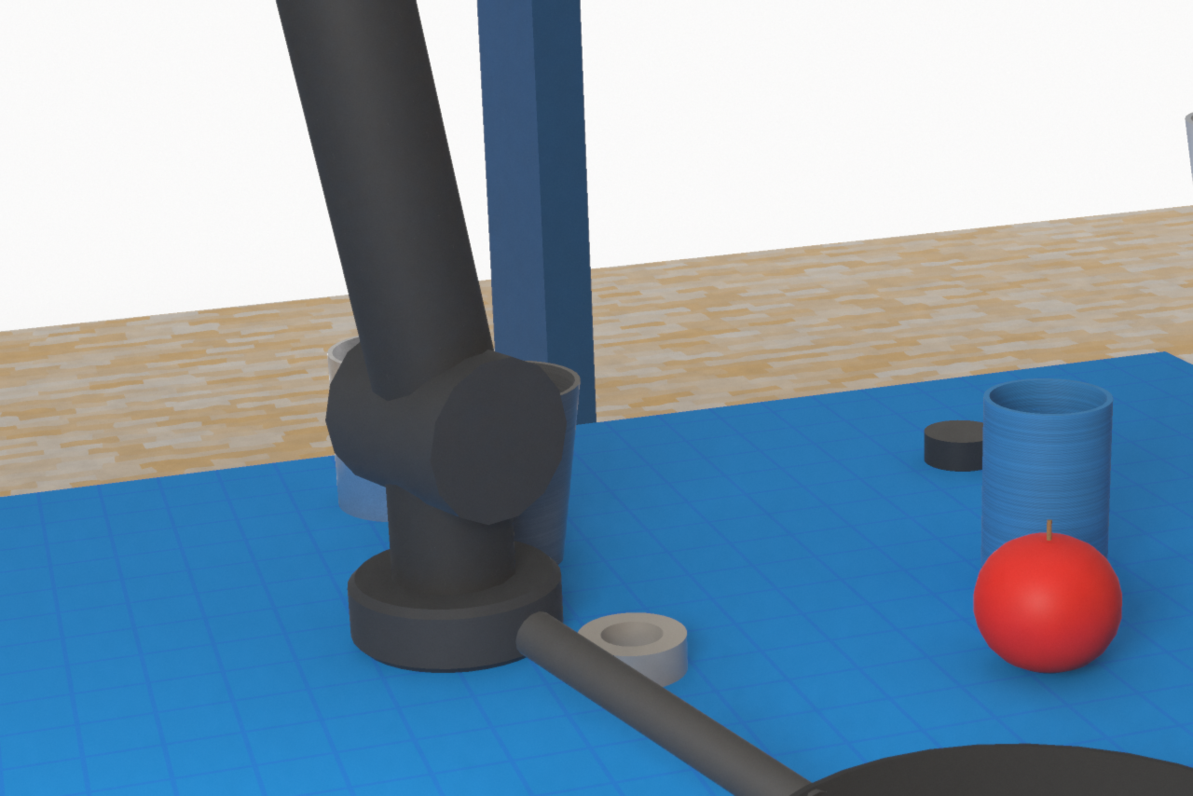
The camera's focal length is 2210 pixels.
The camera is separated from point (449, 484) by 109 cm.
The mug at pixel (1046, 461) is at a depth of 116 cm.
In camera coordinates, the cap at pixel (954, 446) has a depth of 139 cm.
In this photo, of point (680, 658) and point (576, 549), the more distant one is point (576, 549).
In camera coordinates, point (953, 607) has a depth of 119 cm.
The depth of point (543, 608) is 114 cm.
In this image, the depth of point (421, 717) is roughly 108 cm.
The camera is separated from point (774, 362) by 500 cm.
